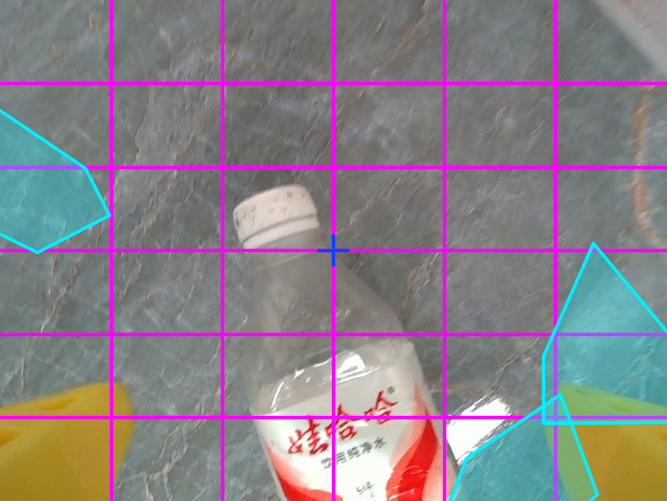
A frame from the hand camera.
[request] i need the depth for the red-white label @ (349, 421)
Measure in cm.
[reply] 13.2 cm
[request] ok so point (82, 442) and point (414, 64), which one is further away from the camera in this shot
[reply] Point (414, 64)
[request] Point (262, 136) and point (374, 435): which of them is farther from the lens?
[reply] Point (262, 136)
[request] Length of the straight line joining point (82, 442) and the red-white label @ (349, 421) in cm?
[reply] 7.7 cm
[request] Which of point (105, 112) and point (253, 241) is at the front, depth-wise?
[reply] Point (253, 241)
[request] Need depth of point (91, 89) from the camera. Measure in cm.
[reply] 20.4 cm
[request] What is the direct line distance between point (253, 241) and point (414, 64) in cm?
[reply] 12.0 cm
